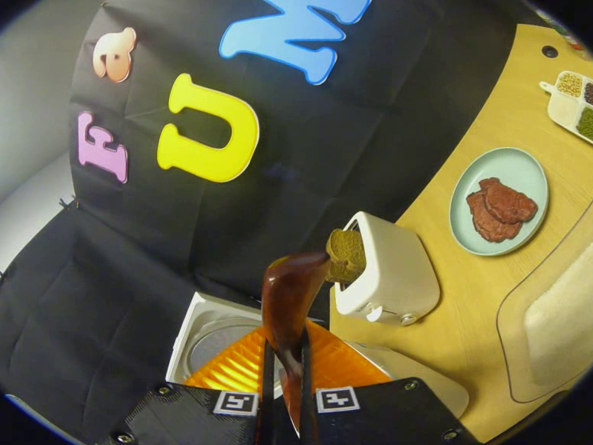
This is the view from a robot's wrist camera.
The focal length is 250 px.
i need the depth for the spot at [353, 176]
~68.6 centimetres.
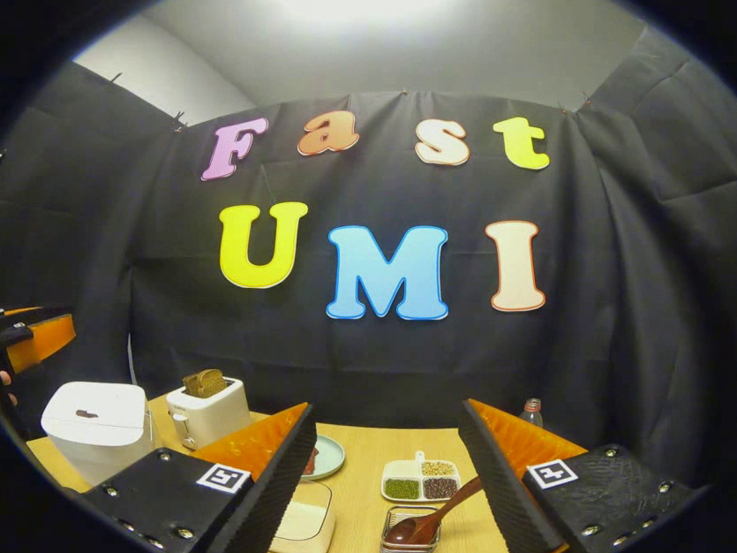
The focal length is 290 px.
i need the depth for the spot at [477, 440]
~10.1 centimetres.
